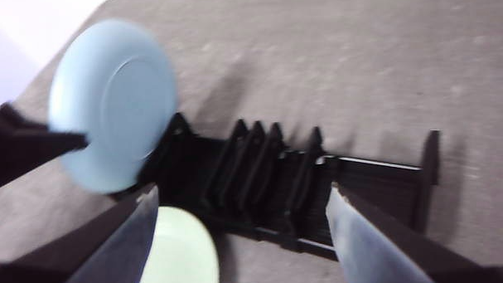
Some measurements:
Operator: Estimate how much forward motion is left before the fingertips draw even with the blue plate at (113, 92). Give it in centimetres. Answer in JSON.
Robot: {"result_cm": 26.8}
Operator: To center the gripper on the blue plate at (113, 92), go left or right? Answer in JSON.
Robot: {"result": "left"}
